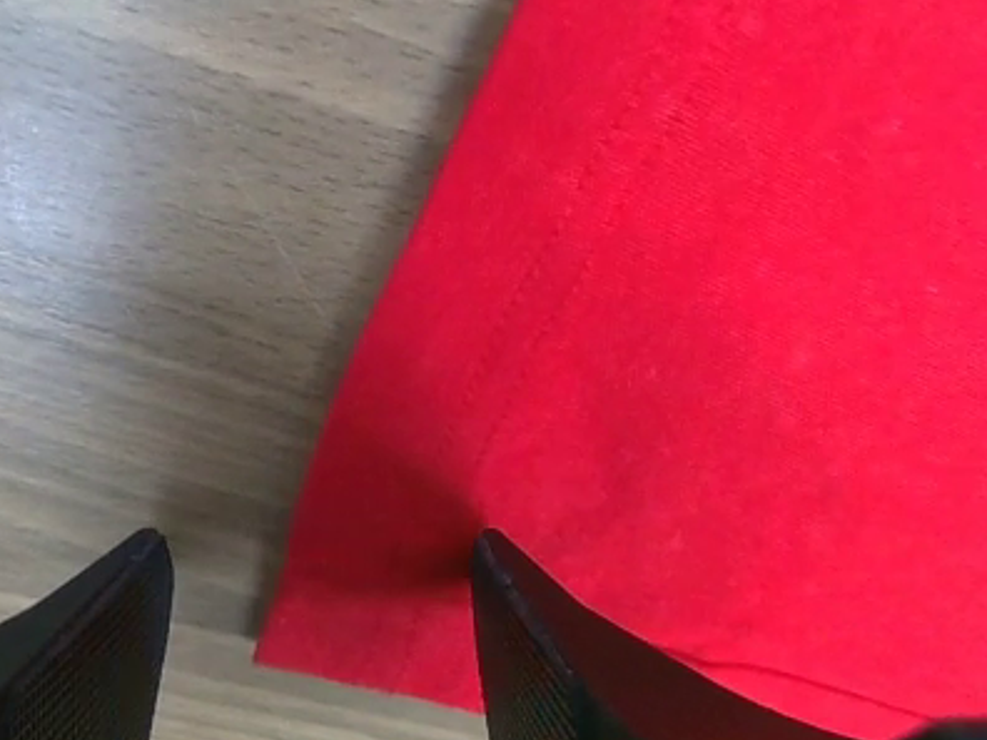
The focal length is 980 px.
What's the sideways correction so the jaws line up with the red cloth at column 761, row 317 (millimeters)? Roughly is fine. Answer in JSON. Use signs: + is right.
Answer:
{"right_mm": 63}
what depth is the red cloth at
(in millimeters) Roughly is fine. Answer in JSON.
Answer:
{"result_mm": 135}
